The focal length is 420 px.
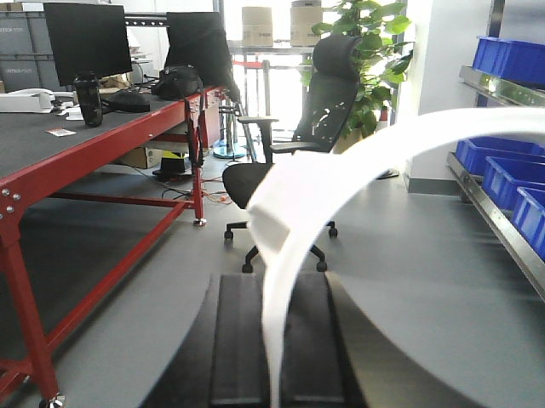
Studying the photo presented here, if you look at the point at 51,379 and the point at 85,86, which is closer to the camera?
the point at 51,379

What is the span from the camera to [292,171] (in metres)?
0.100

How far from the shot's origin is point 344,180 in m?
0.089

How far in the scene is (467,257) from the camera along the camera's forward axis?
7.008 ft

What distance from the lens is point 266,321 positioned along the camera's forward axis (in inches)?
3.40

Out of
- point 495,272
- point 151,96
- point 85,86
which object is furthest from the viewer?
point 151,96

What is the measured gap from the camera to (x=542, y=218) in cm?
150.1

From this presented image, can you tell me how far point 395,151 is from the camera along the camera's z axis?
87mm

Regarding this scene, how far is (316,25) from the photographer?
3.062 m

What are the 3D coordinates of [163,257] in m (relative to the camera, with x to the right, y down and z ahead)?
(-0.559, 0.351, 2.196)

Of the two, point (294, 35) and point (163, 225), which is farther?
point (294, 35)

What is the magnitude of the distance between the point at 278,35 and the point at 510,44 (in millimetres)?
1859

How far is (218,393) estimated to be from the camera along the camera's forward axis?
0.234 feet

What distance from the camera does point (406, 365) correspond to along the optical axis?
0.072m

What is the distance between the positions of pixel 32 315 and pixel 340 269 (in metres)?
1.317

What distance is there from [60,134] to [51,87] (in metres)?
0.864

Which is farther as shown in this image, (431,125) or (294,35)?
(294,35)

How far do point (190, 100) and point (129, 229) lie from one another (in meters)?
0.842

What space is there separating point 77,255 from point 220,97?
1.248 metres

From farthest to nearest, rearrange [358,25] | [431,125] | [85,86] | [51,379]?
[358,25]
[85,86]
[51,379]
[431,125]

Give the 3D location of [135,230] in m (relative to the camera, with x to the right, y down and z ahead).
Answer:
(-0.787, 0.233, 2.453)

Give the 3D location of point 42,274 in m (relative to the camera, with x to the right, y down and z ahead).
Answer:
(-1.108, 0.408, 2.055)

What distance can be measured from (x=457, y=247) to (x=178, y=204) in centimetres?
155.7
